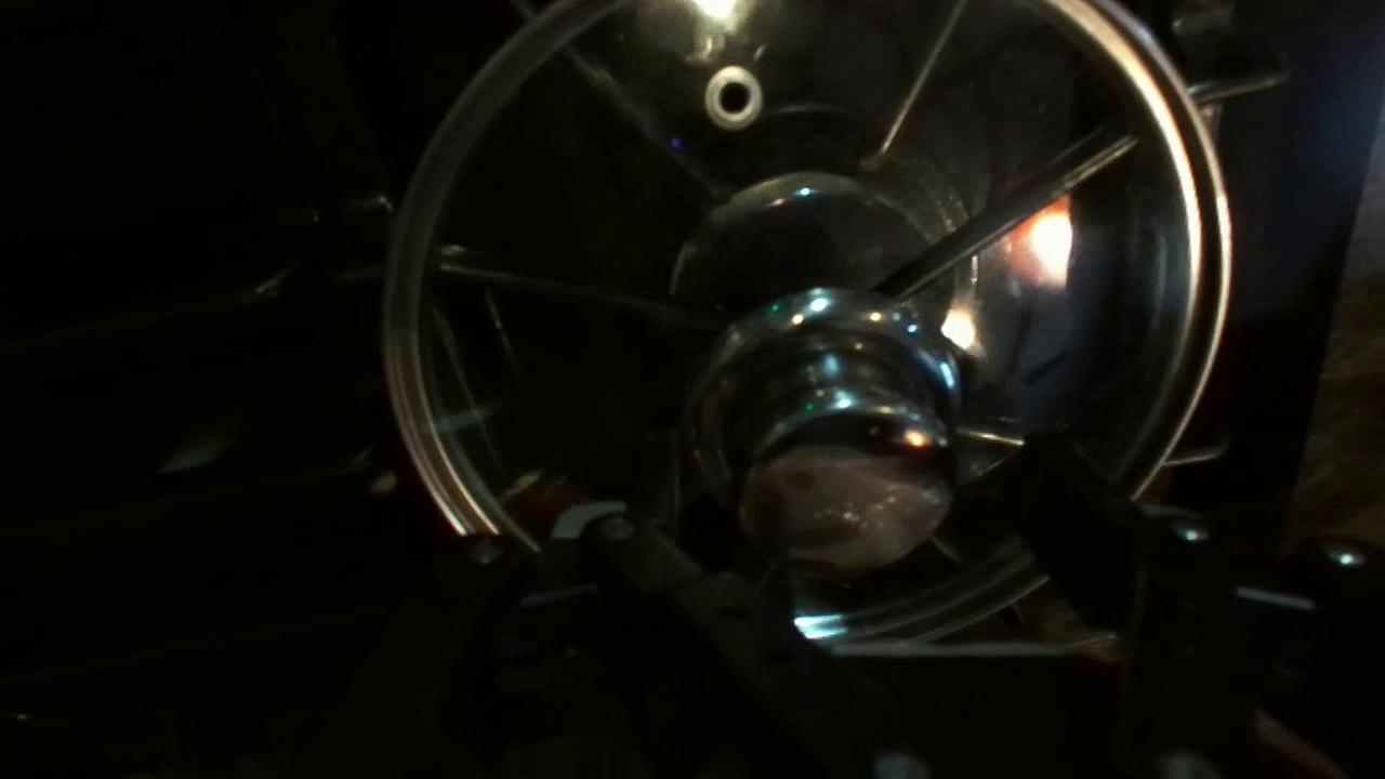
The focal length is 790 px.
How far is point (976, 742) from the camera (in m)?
0.08
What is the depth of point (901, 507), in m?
0.16
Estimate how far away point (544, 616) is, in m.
0.11
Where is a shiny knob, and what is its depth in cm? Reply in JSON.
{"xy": [834, 434], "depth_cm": 15.1}
